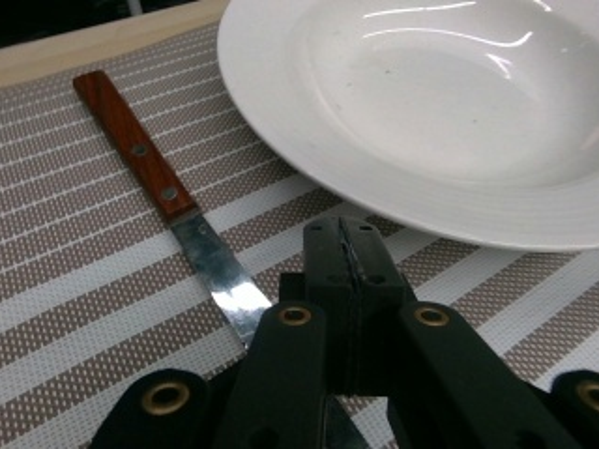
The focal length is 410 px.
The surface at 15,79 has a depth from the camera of 230 millimetres.
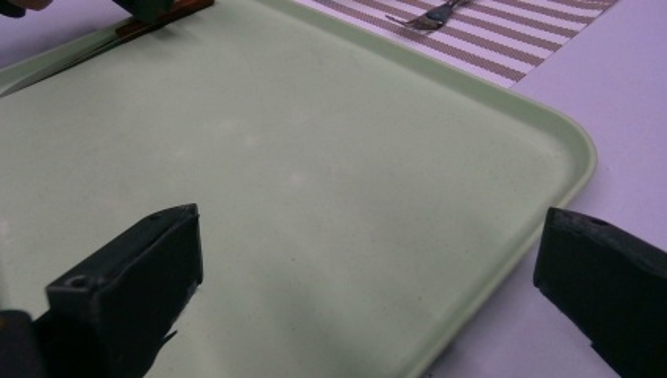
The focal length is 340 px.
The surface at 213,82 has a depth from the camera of 252 millimetres.
